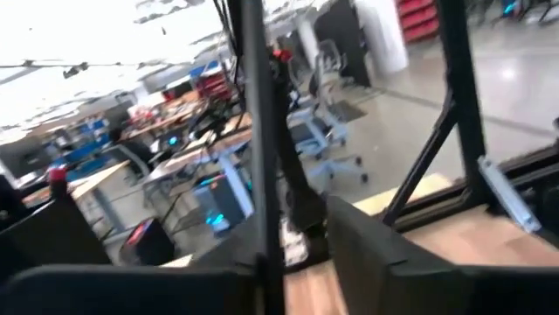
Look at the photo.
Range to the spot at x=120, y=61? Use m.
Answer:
4.574 meters
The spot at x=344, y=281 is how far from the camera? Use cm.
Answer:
8.4 centimeters
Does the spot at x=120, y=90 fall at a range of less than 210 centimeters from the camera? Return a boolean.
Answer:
false
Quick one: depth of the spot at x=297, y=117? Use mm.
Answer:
2372 millimeters
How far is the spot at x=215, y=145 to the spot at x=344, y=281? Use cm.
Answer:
201.1 centimeters
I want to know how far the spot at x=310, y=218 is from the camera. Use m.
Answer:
0.583 meters
